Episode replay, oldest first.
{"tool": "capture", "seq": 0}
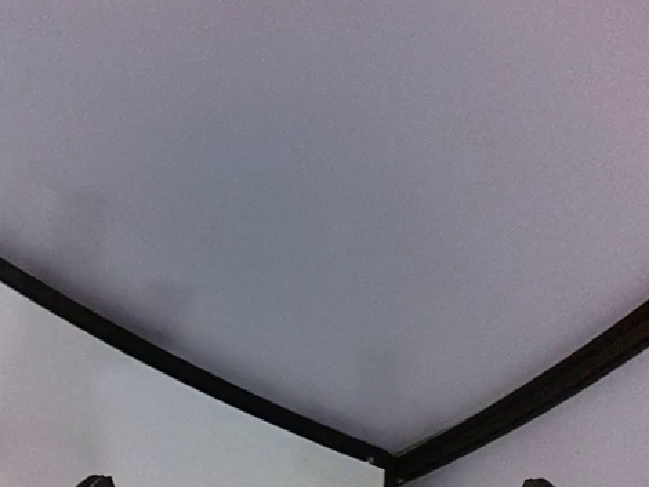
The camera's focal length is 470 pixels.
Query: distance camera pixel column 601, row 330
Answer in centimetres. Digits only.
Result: 42
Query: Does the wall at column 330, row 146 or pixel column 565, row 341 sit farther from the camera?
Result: pixel column 565, row 341
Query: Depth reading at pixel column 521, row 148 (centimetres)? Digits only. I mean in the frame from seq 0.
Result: 32
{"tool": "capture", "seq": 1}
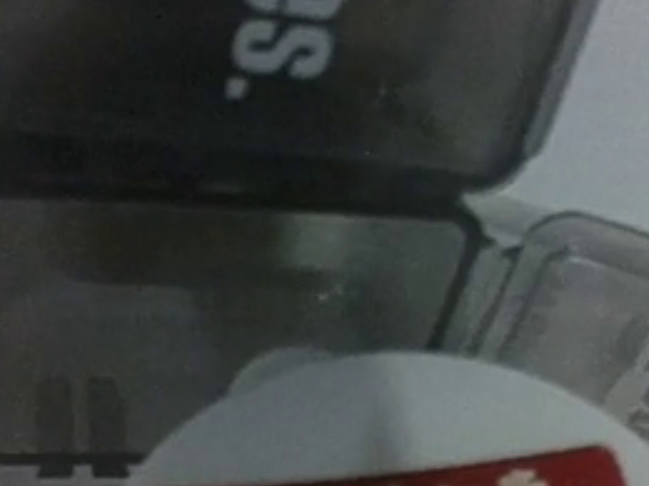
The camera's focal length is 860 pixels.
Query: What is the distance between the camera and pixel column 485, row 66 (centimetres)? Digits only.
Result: 5
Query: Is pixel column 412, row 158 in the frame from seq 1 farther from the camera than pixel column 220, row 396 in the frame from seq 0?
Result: no
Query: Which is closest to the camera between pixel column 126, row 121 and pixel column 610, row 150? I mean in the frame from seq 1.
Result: pixel column 126, row 121
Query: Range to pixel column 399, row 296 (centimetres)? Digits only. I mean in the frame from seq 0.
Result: 42
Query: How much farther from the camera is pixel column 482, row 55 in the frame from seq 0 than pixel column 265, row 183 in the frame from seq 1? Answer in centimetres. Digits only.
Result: 22
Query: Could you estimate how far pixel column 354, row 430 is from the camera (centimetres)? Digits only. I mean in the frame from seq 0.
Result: 56
